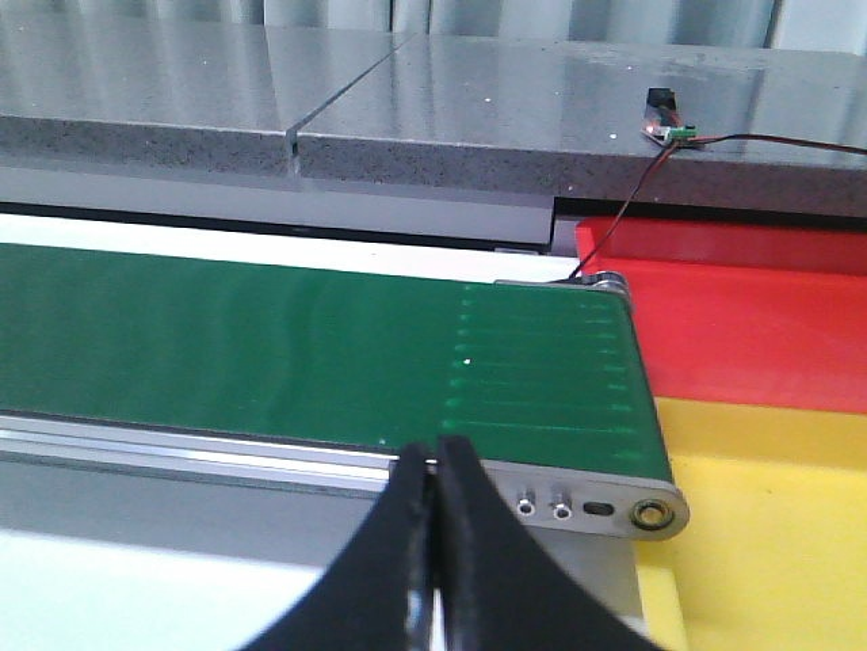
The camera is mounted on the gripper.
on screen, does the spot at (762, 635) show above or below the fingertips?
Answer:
below
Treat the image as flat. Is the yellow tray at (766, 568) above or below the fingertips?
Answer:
below
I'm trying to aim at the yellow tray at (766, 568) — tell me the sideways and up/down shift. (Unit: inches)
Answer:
5.8 inches right / 5.7 inches down
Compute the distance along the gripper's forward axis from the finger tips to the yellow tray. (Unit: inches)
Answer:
5.7 inches
